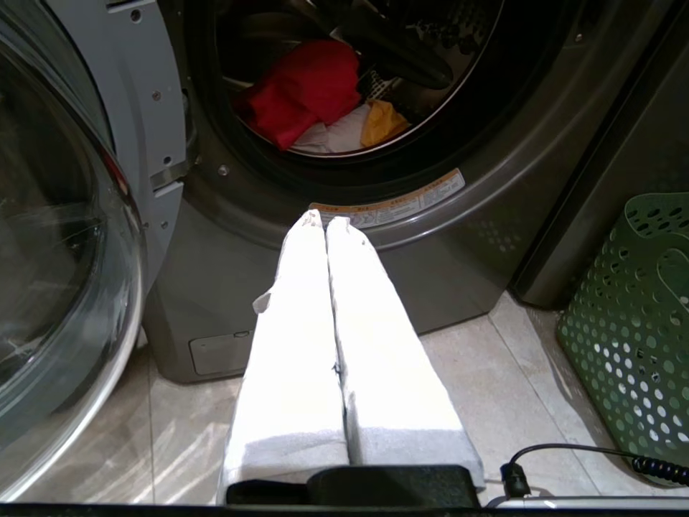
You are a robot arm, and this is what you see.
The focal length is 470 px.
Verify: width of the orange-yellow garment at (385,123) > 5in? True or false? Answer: False.
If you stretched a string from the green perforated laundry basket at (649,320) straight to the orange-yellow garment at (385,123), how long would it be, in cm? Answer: The actual distance between the green perforated laundry basket at (649,320) and the orange-yellow garment at (385,123) is close to 46.8cm.
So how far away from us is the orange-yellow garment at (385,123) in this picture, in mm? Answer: The depth of the orange-yellow garment at (385,123) is 722mm.
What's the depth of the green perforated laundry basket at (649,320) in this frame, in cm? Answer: In camera coordinates, the green perforated laundry basket at (649,320) has a depth of 64.7cm.
